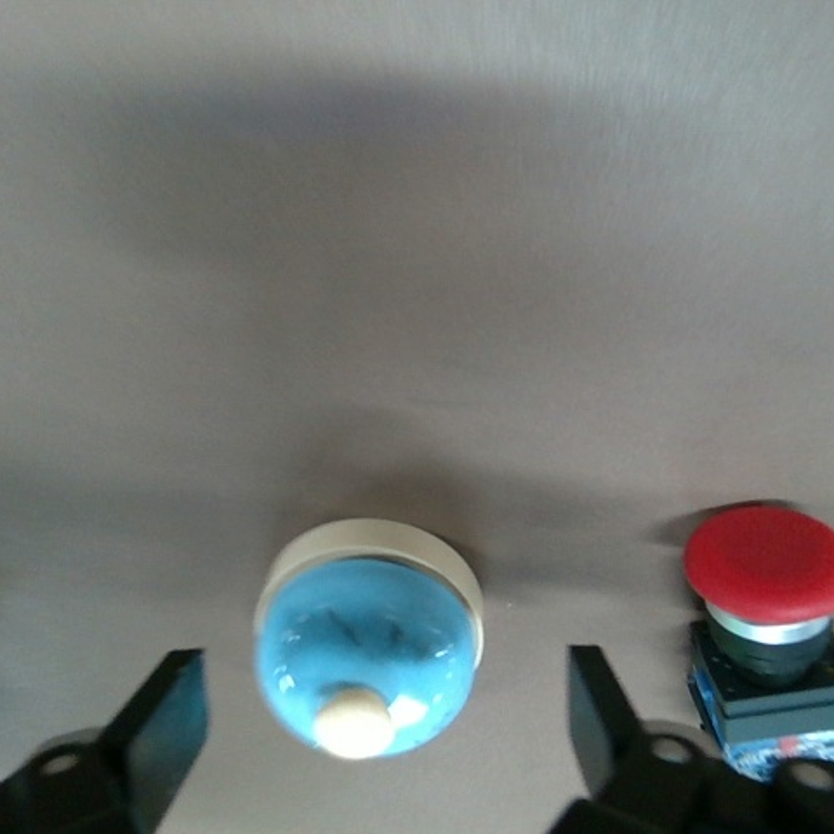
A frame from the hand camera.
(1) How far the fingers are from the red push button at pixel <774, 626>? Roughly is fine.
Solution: 9 cm in a straight line.
